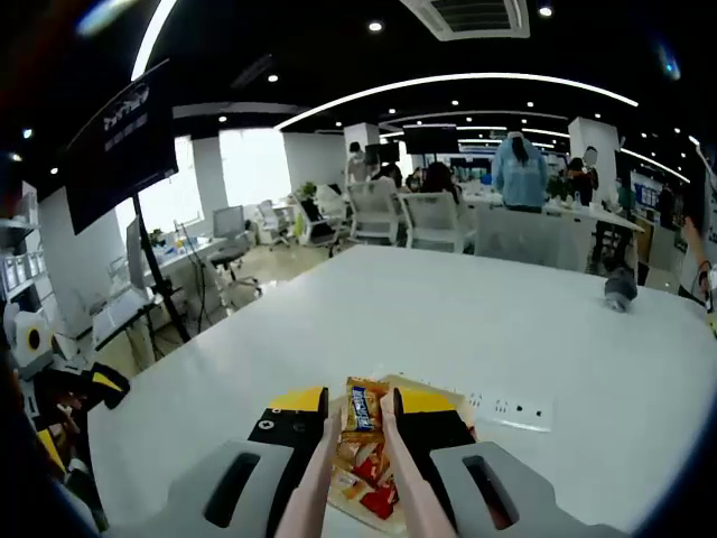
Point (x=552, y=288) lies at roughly 506 mm from the camera.
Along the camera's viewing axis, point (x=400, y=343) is 429 mm out.
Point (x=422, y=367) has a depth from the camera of 365 mm.
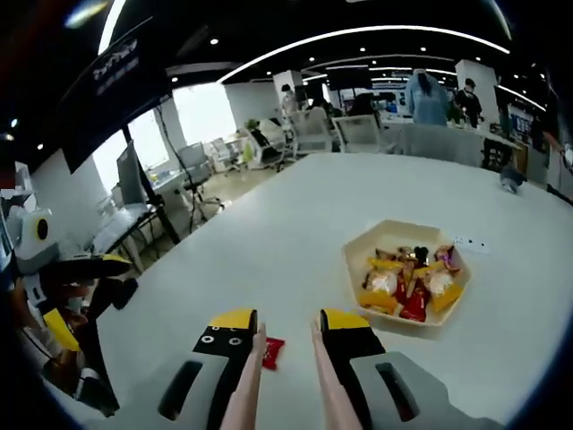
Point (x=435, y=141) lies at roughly 681 mm from the camera.
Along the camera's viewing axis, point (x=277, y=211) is 512 mm out.
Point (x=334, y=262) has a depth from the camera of 317 mm.
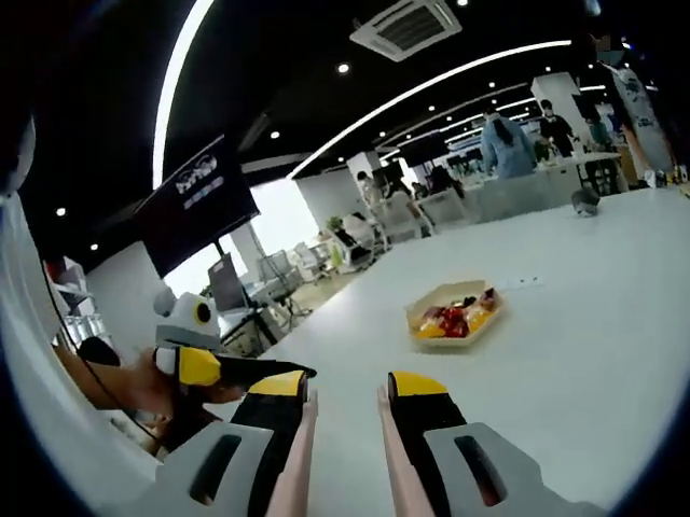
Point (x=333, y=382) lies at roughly 407 mm from the camera.
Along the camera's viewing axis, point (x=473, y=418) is 205 mm out.
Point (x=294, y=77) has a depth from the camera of 2021 mm.
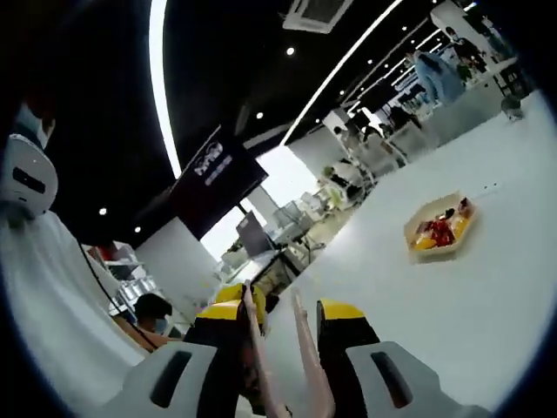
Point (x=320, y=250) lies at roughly 2961 mm from the camera.
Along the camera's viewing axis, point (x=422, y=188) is 544 mm out.
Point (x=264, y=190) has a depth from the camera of 5433 mm.
